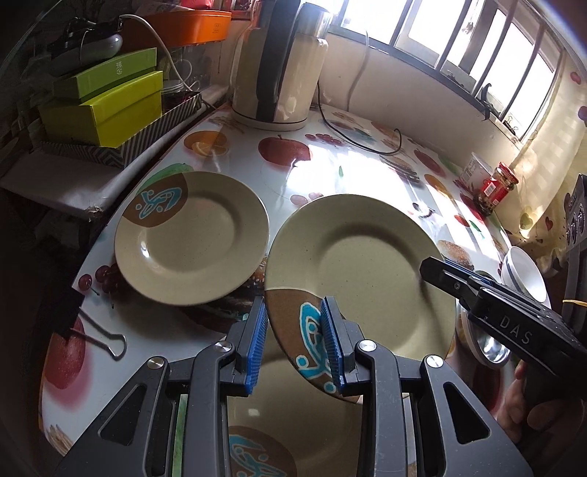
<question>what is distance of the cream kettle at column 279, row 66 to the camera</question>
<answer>0.210 m from the camera.</answer>
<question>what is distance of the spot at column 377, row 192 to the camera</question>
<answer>0.305 m from the camera.</answer>
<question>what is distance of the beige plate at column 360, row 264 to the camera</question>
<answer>0.150 m from the camera.</answer>
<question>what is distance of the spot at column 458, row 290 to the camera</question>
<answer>0.112 m from the camera.</answer>
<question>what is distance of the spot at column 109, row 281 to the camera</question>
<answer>0.154 m from the camera.</answer>
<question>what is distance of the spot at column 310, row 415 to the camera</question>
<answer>0.133 m from the camera.</answer>
